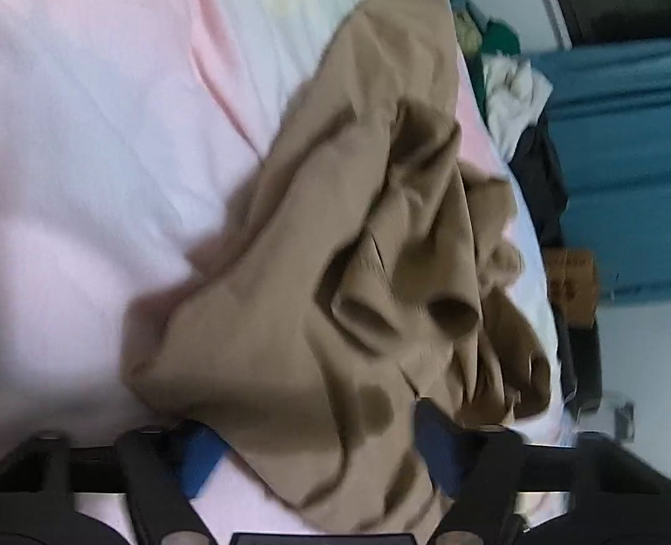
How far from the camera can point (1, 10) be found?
8.7 cm

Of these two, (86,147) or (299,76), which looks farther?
(299,76)

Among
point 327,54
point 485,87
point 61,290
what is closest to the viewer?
point 61,290

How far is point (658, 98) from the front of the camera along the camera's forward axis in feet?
4.395

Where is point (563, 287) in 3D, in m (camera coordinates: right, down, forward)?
(0.939, 0.054, 1.767)

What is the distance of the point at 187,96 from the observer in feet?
0.499

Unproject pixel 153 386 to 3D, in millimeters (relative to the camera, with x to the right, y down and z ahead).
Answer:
(-51, 32, 123)

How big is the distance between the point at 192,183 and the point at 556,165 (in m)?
1.392

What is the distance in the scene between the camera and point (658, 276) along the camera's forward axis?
1.833 metres

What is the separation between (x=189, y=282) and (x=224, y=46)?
9.8cm

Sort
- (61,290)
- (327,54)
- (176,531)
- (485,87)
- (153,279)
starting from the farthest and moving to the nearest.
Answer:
1. (485,87)
2. (327,54)
3. (153,279)
4. (61,290)
5. (176,531)

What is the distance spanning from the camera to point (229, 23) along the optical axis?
0.173m

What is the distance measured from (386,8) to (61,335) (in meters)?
0.297

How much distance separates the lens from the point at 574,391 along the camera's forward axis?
5.011 ft

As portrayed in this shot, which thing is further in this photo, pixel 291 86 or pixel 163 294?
pixel 291 86

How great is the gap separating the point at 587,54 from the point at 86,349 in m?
1.791

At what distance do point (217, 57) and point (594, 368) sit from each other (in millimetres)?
2045

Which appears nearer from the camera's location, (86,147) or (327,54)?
(86,147)

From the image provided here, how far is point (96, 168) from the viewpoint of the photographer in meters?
0.116

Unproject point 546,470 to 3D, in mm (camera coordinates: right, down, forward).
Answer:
(43, 39, 81)

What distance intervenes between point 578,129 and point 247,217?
1.765 metres

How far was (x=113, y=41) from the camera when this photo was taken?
122 mm

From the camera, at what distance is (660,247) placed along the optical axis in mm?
1730
